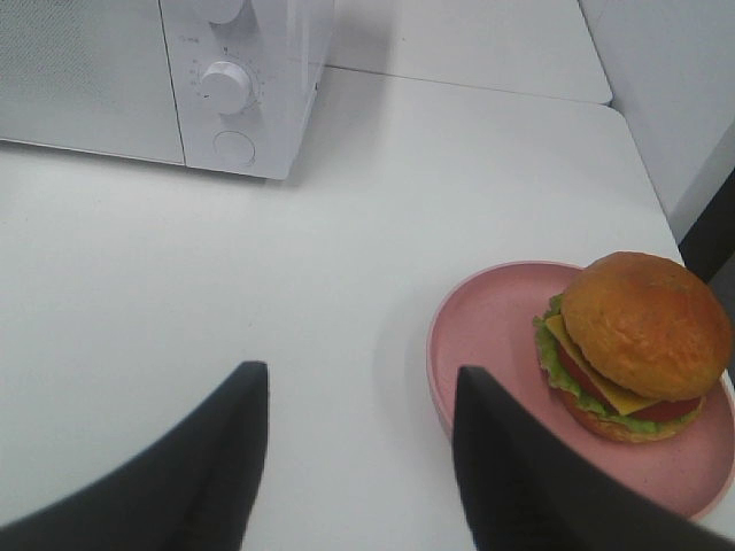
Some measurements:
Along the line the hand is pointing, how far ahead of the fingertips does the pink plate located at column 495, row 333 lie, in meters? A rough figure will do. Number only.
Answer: 0.27
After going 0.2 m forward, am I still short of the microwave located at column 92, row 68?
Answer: yes
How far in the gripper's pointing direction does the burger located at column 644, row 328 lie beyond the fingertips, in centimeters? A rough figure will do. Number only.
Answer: 19
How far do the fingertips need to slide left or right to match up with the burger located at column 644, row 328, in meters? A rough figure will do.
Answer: right 0.16
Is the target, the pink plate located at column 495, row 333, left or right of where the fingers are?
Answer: right
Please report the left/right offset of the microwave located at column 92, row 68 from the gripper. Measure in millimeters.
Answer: left 205
